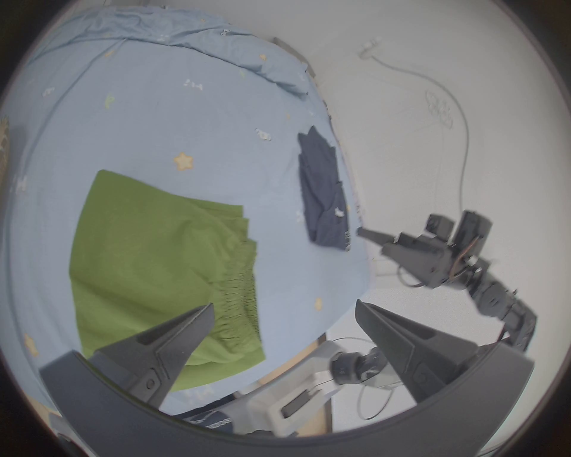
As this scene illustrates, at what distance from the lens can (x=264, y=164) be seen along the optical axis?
36.1cm

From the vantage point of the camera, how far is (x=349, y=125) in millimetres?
739

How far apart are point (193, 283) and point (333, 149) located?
72.0 centimetres

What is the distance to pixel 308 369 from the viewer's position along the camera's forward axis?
0.968 feet

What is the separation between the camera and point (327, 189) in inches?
19.58

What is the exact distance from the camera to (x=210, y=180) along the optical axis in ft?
0.852

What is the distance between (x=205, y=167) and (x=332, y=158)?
54.4cm

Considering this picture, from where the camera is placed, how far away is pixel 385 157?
0.621 meters

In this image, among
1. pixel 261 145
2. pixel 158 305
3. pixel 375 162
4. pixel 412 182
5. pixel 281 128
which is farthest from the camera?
pixel 375 162

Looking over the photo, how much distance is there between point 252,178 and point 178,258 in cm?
21.9

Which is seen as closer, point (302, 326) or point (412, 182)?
point (302, 326)

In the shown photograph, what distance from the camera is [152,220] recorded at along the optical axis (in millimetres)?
171

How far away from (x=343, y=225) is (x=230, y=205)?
0.390m

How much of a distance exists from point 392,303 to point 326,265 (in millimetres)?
491

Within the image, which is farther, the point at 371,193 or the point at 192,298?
the point at 371,193

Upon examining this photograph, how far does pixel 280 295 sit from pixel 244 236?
0.146m

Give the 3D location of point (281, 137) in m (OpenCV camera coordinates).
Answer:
(-0.012, -0.281, 0.431)

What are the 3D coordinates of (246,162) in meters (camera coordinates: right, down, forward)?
(-0.086, -0.148, 0.325)

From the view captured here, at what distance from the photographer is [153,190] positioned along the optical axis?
16.9 centimetres

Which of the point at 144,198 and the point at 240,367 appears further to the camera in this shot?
the point at 240,367

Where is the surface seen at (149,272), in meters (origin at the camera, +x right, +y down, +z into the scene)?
(-0.181, 0.059, 0.160)

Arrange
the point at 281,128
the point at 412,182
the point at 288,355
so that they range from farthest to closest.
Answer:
the point at 412,182 → the point at 281,128 → the point at 288,355

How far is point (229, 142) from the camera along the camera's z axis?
304 mm
